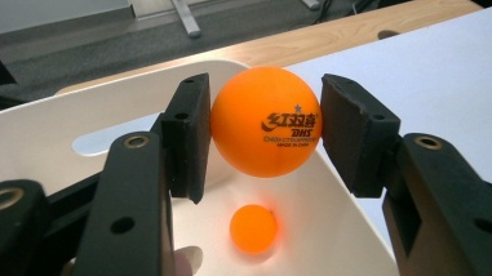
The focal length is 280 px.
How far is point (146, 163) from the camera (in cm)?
6.9
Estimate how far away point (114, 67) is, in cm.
138.4
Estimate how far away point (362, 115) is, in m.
0.083
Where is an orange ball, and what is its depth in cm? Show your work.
Pixel: (266, 121)
Opposite edges: (212, 122), (320, 122)
Size in the image = 320 - 212 = 108 px
Actual size ~ 4.1 cm
Depth = focal length * actual size / size in the image = 280 * 4.1 / 108 = 10.6 cm
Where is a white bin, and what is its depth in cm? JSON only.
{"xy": [32, 136], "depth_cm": 17.4}
